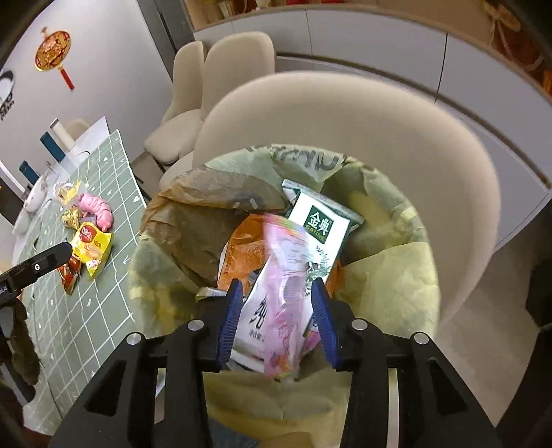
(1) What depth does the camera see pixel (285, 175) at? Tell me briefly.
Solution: The z-distance from the camera to pixel (285, 175) is 20.7 centimeters.
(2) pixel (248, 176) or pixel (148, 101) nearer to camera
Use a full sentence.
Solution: Between pixel (248, 176) and pixel (148, 101), the one more in the foreground is pixel (248, 176).
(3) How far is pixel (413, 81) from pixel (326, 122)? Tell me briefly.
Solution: Pixel (413, 81) and pixel (326, 122) are 46.5 centimeters apart.
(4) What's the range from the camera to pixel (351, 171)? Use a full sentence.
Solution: From the viewpoint of this photo, pixel (351, 171) is 17.7 centimeters away.
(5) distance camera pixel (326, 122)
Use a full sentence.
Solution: As far as I can tell, pixel (326, 122) is 17.2 centimeters from the camera.
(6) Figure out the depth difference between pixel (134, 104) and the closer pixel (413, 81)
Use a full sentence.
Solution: The depth gap between pixel (413, 81) and the farther pixel (134, 104) is 103.6 centimeters.
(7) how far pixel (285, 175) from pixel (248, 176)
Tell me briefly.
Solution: From pixel (285, 175) to pixel (248, 176) it is 3.8 centimeters.
